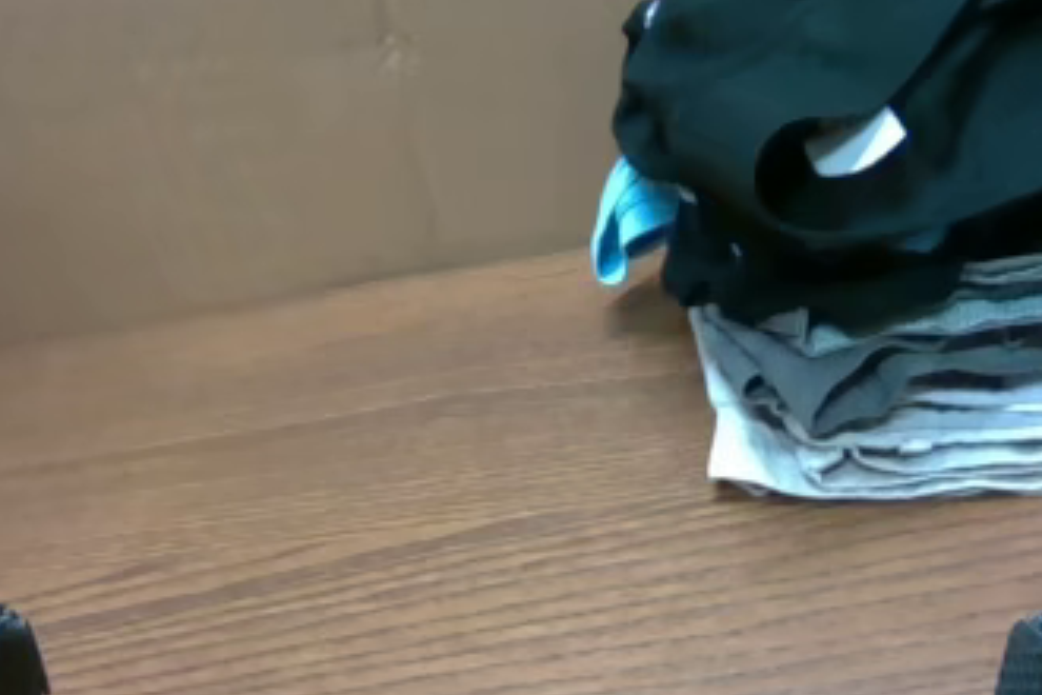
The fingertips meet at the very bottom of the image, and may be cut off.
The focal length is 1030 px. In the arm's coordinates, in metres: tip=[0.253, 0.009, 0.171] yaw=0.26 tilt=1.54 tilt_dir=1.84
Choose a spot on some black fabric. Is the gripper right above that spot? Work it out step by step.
Black fabric: at (929, 7)
Going straight down, the gripper lands: below the picture
Gap right in the picture ≈ 0.139 m
Gap up in the picture ≈ 0.295 m
Picture right, in the arm's axes = (cos(yaw), sin(yaw)) = (cos(0.26), sin(0.26)) = (0.966, 0.257)
Picture up, in the arm's axes = (-sin(yaw), cos(yaw)) = (-0.257, 0.966)
Move = gap right · picture right + gap up · picture up = 0.139 · (0.966, 0.257) + 0.295 · (-0.257, 0.966) = (0.058, 0.321) m
New position = tip + move = (0.253, 0.009) + (0.058, 0.321) = (0.311, 0.330) m
Length of the move = √(0.058² + 0.321²) = 0.326 m
Lined up (within 0.02 m)? 0.326 ≥ 0.02, so no
